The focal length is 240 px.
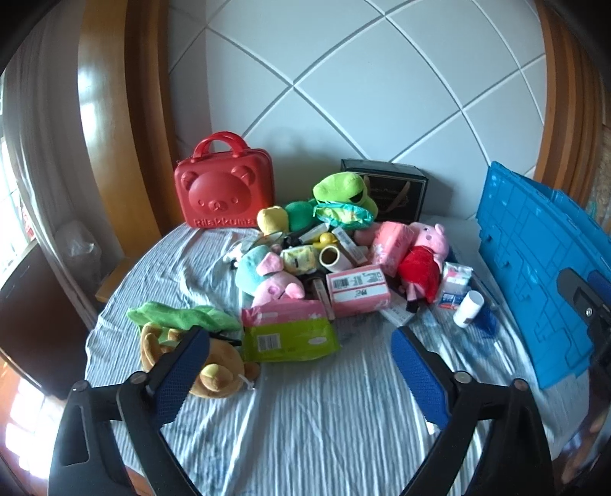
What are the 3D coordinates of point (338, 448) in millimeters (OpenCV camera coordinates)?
(57, 282, 269)

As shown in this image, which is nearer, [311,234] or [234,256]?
[311,234]

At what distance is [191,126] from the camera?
2.316ft

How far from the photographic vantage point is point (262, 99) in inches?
25.39

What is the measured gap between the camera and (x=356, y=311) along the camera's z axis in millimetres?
448

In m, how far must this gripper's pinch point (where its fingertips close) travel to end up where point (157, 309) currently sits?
0.277

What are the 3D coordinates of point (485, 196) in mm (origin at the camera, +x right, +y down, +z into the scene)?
(548, -191, 523)

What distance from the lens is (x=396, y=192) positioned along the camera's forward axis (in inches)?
26.68

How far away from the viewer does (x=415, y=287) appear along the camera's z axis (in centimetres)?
46.2

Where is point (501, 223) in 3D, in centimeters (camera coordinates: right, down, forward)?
(52.6, -9.8, 44.5)

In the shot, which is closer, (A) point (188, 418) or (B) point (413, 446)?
(B) point (413, 446)

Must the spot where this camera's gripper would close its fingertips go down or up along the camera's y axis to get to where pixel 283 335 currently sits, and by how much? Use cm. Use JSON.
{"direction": "down", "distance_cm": 9.2}

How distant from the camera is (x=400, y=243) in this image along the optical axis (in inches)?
19.22

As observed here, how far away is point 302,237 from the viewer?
0.514 m

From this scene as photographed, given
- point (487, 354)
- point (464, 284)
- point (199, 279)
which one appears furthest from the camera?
point (199, 279)

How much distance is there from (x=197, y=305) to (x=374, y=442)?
1.485 ft

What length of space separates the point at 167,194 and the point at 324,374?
2.706ft

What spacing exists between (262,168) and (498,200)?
663 millimetres

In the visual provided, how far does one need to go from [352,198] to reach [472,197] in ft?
2.083

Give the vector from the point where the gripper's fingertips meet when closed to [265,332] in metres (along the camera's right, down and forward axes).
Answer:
(-0.059, 0.085, 0.250)

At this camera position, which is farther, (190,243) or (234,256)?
(190,243)

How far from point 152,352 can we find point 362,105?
0.847 m

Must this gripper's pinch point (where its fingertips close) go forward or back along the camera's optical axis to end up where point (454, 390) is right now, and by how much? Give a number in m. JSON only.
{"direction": "back", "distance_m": 0.067}

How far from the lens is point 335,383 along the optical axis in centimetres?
35.8

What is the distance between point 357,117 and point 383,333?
661 millimetres

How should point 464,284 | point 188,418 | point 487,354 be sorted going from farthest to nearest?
point 464,284
point 487,354
point 188,418

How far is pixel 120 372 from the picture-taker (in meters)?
0.337
